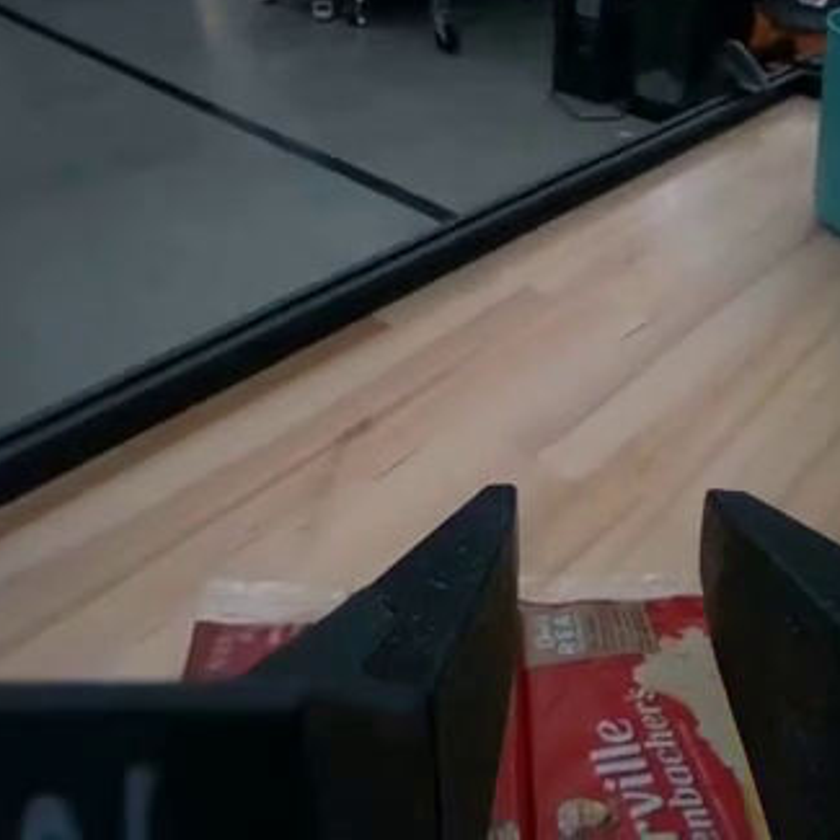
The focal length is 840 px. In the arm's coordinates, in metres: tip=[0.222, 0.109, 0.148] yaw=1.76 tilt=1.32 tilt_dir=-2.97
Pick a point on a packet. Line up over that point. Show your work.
Packet: pixel (613, 737)
Where the gripper would land: below the picture
Offset right in the picture ≈ 0.018 m
Offset up in the picture ≈ 0.058 m
Picture right, in the arm's axes = (cos(yaw), sin(yaw)) = (cos(1.76), sin(1.76)) = (-0.188, 0.982)
Picture up, in the arm's axes = (-sin(yaw), cos(yaw)) = (-0.982, -0.188)
Move = offset right × picture right + offset up × picture up = 0.018 × (-0.188, 0.982) + 0.058 × (-0.982, -0.188) = (-0.060, 0.007) m
Target = tip + move = (0.222, 0.109) + (-0.060, 0.007) = (0.162, 0.116) m
Distance to move = √((-0.060)² + 0.007²) = 0.060 m
Lined up already (within 0.02 m)? 0.060 ≥ 0.02, so no
